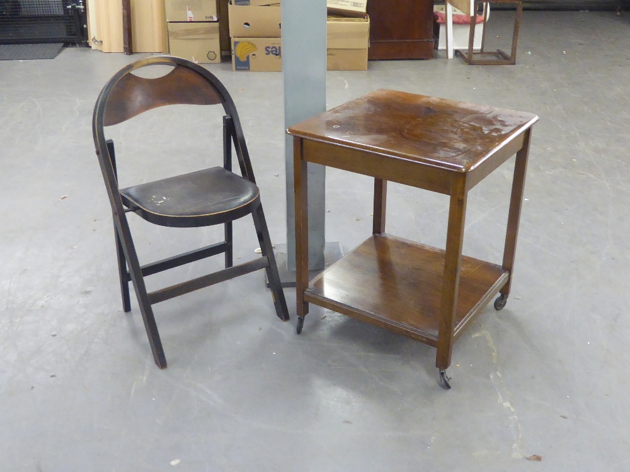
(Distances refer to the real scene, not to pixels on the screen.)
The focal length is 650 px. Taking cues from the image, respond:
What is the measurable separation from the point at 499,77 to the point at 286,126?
3.30 metres

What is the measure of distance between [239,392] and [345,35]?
3853 mm

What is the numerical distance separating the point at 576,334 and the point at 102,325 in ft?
5.44

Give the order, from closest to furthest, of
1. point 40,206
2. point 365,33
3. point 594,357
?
point 594,357, point 40,206, point 365,33

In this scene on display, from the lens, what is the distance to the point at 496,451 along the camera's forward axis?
1.77 meters

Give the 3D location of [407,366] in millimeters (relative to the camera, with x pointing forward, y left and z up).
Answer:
(2094, -301, -423)

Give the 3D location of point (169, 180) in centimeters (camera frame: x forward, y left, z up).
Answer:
(224, 50, 19)

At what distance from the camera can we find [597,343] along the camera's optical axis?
86.1 inches

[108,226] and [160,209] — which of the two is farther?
[108,226]

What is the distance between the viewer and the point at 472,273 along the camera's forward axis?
2.31 meters

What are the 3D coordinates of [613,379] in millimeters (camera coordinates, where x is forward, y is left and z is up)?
(2023, -934, -451)

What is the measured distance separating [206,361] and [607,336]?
1.36m

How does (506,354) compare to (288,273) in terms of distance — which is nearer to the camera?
(506,354)

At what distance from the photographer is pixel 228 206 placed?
2.03 m

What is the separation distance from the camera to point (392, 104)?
217 centimetres

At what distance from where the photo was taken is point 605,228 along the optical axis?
115 inches

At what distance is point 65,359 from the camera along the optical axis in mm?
2119

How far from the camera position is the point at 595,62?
18.2 ft

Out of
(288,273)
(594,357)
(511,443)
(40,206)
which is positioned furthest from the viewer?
(40,206)

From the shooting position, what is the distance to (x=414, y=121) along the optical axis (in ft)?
6.59

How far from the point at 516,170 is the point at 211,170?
106 cm

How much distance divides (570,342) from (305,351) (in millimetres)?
901

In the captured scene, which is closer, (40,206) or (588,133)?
(40,206)
